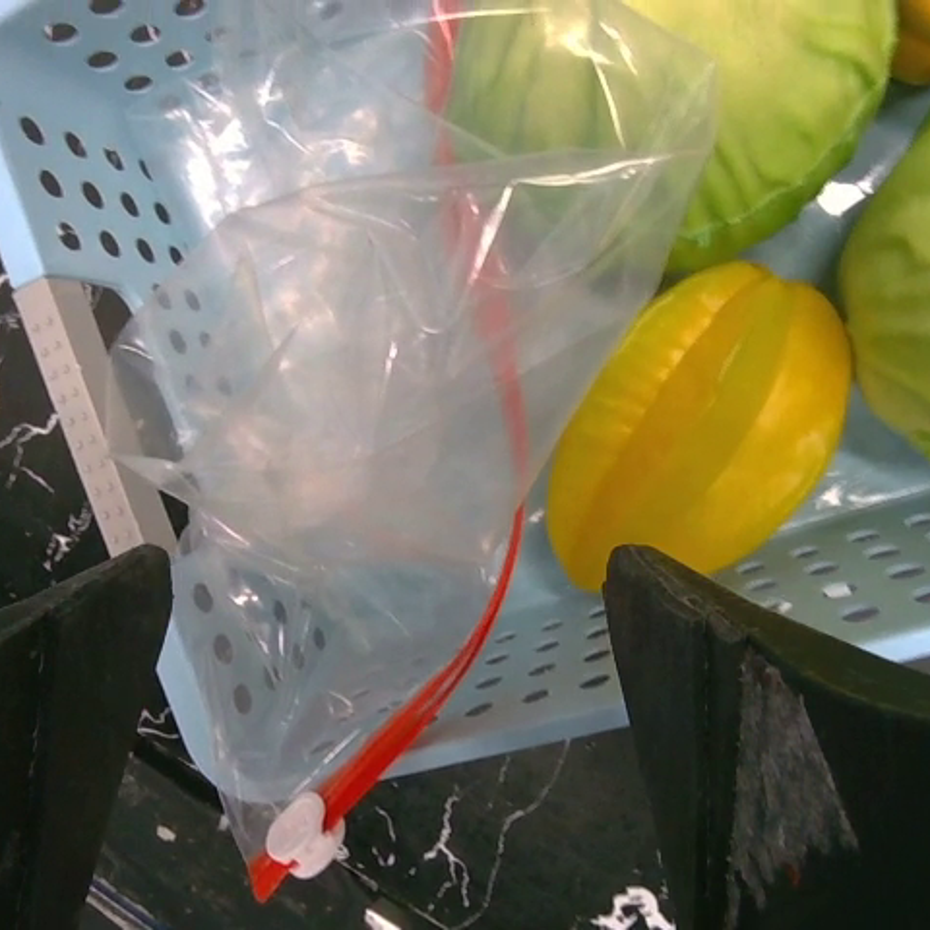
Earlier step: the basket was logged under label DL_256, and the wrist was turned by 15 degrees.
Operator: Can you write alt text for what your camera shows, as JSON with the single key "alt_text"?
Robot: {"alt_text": "Open dark gripper jaws over a zip bag and produce in a pale blue basket"}
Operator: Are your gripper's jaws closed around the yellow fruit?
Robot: No, the jaws are open and aren't holding the fruit.
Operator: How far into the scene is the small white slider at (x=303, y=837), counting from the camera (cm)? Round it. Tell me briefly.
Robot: I'd say 16 cm.
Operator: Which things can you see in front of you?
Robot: I can see a clear plastic bag with a red seal, a light blue basket with holes, a ribbed yellow fruit, some green produce and a dark surface with white veins.
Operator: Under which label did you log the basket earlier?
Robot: DL_256
